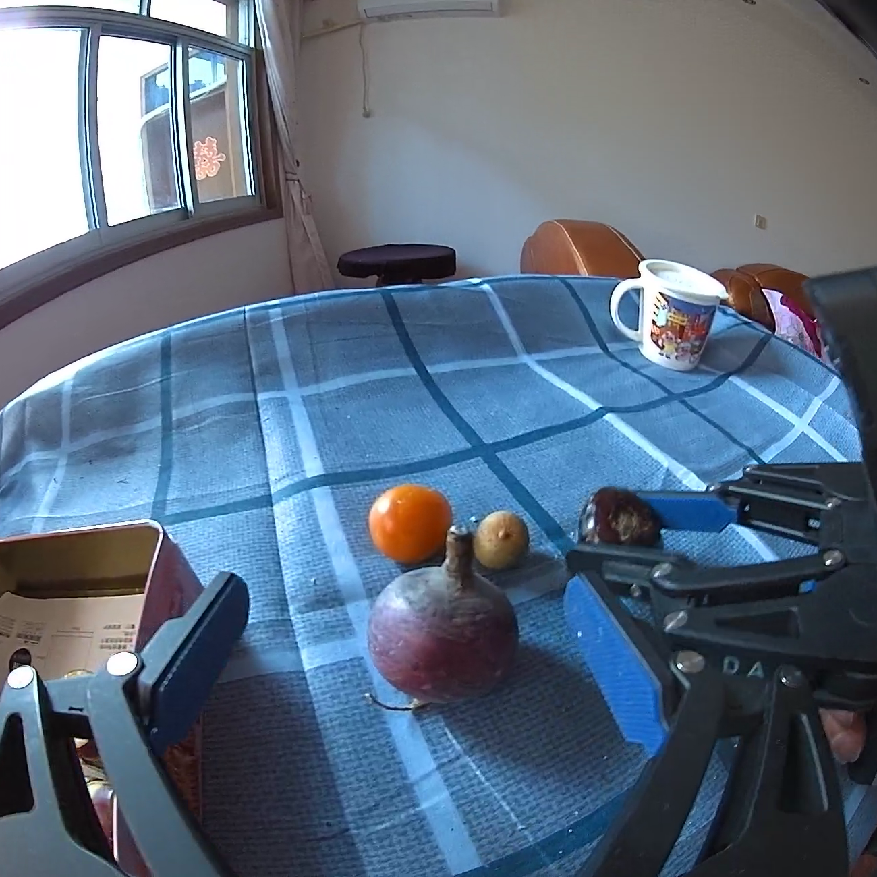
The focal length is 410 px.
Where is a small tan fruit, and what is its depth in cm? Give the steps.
Position in the image: (501, 538)
Endpoints: (496, 511), (505, 569)
Size in the image = √((505 − 496)² + (569 − 511)²) = 59 px
Actual size ≈ 2.6 cm
Depth = focal length × actual size ÷ size in the image = 410 × 2.6 ÷ 59 = 18.1 cm
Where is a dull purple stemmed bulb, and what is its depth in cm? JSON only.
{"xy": [441, 637], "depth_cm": 11.3}
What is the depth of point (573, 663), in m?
0.140
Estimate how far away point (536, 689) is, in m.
0.133
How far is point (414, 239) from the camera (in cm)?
218.9
